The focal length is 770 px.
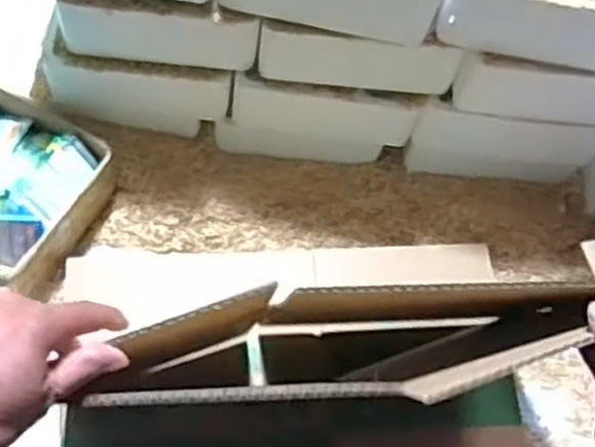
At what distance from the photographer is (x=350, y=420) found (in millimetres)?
699

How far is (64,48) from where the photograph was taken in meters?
0.717

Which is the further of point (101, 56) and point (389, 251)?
point (389, 251)

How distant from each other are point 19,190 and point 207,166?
0.658 ft

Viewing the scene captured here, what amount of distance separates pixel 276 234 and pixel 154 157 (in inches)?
5.97

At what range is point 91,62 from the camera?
71.6cm

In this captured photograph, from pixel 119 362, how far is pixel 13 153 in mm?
397

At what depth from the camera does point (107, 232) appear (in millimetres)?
797

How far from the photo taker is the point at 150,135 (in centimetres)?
82.7

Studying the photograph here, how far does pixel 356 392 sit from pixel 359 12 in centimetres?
34.2

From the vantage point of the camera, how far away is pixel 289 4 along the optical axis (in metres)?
0.658

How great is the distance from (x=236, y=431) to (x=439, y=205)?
330mm

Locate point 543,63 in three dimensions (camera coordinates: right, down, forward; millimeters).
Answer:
(205, -136, 675)

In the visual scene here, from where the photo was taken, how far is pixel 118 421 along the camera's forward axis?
66.6cm

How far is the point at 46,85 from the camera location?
0.763m

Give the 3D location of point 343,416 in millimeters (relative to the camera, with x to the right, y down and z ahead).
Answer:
(39, 174, 695)

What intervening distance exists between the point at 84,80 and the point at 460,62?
35.4 cm

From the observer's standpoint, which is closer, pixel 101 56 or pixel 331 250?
pixel 101 56

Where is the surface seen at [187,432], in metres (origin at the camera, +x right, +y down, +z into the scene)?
(-0.099, 0.185, 0.674)

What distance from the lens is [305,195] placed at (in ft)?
2.702
